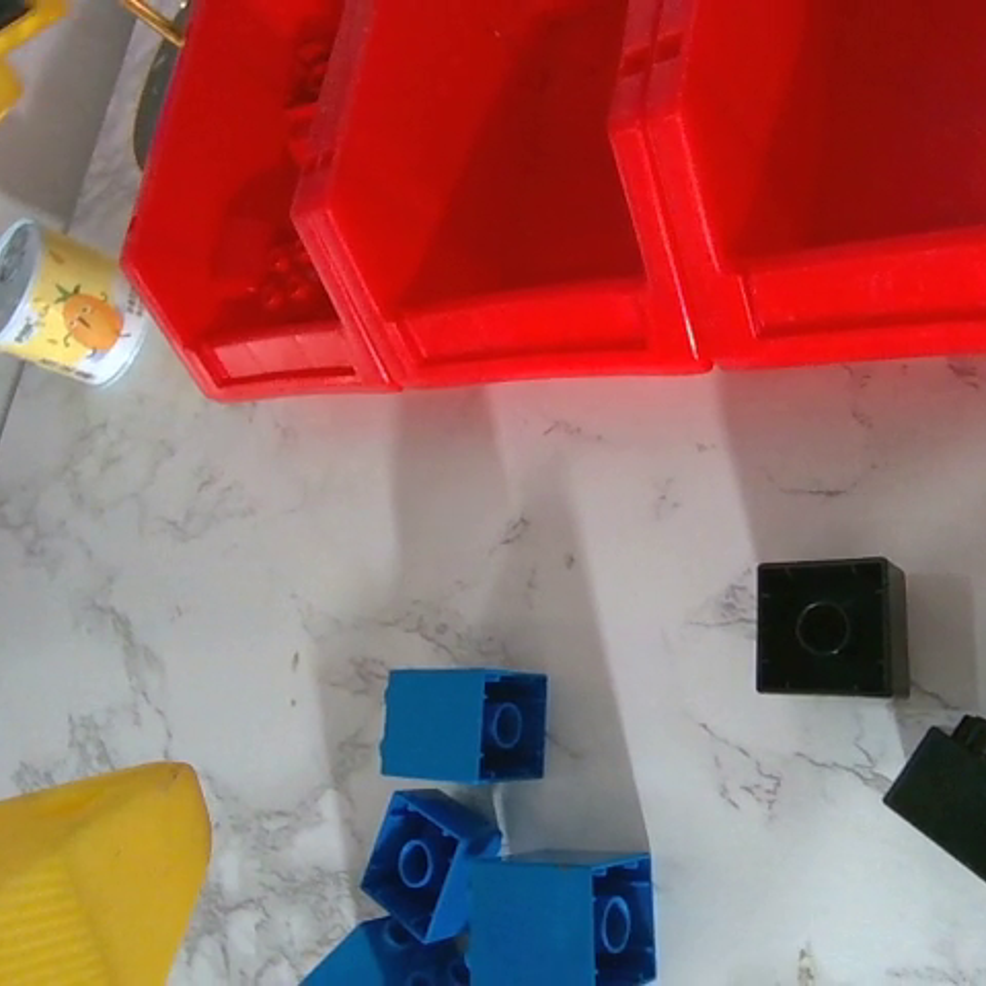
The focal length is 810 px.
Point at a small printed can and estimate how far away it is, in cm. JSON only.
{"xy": [54, 307], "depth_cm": 42.2}
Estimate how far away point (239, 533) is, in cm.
36.5
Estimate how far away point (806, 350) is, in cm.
19.9
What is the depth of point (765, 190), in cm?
21.4
